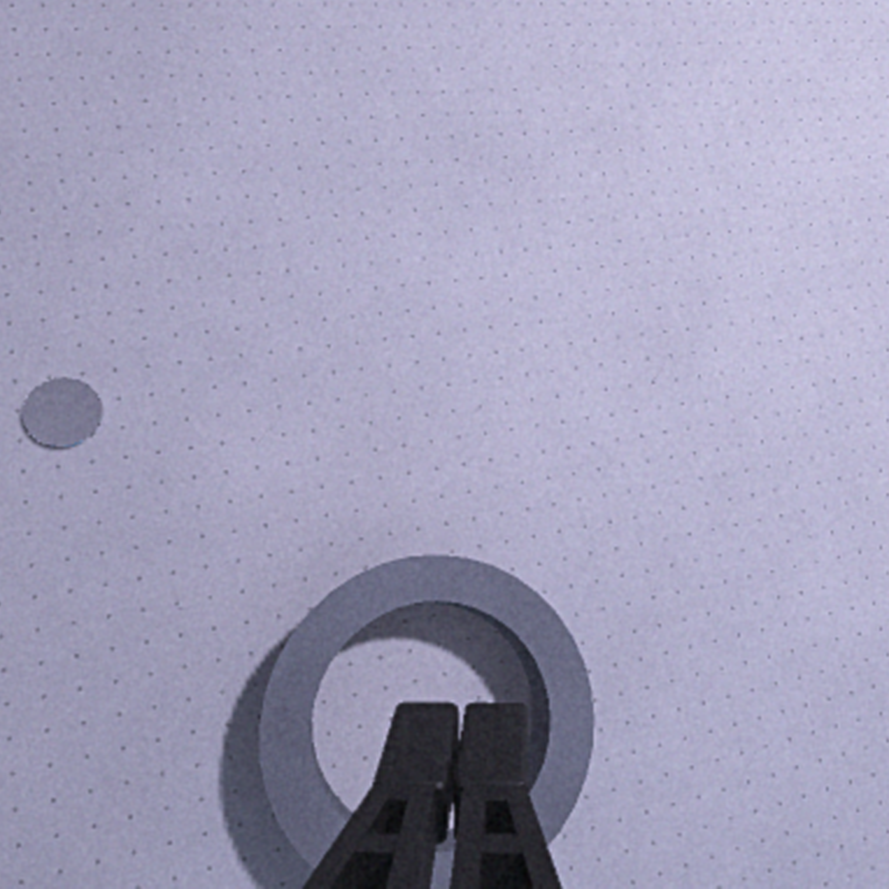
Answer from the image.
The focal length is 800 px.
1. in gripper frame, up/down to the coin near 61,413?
Up: 0.027 m
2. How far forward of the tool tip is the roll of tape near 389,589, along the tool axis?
Approximately 0.128 m
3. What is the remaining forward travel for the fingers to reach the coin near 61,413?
Approximately 0.148 m
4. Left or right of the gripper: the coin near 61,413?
Left
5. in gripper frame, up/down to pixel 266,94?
Up: 0.142 m
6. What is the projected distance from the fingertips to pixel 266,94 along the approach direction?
Approximately 0.216 m
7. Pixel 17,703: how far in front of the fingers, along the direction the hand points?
Approximately 0.111 m
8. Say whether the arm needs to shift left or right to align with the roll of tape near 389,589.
Left
